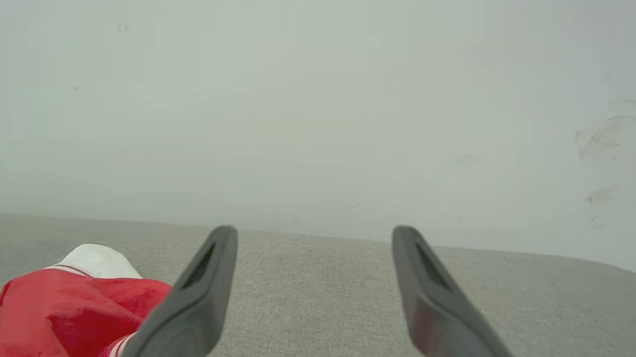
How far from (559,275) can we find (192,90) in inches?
22.45

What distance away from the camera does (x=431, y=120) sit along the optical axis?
59.9cm

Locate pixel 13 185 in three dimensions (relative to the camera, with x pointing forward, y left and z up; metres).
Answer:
(0.729, 0.598, -0.012)

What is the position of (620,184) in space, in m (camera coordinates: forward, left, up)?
(0.594, -0.464, -0.009)

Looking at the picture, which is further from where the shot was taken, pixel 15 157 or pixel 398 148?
pixel 15 157

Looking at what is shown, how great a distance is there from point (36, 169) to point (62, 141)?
9.2 cm

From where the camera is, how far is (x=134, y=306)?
0.946 ft

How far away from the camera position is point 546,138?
1.926 ft

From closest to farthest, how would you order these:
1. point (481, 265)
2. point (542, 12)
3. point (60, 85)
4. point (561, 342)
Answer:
point (561, 342), point (481, 265), point (542, 12), point (60, 85)

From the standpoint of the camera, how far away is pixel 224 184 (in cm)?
67.1

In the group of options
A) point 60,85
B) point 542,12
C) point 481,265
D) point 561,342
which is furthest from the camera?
point 60,85

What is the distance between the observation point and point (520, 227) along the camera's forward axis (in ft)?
2.073

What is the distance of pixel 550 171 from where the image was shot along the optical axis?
1.970ft

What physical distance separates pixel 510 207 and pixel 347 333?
0.436 metres

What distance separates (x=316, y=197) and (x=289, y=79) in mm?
194

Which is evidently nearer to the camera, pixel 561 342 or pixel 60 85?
pixel 561 342

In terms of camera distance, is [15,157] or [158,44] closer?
[158,44]

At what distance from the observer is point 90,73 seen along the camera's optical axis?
25.26 inches

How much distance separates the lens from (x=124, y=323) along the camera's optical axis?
260 mm

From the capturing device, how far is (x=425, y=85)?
0.586m

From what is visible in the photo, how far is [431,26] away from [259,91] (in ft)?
0.879

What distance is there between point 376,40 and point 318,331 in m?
0.429

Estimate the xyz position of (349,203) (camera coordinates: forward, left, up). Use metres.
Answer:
(0.654, -0.053, -0.041)
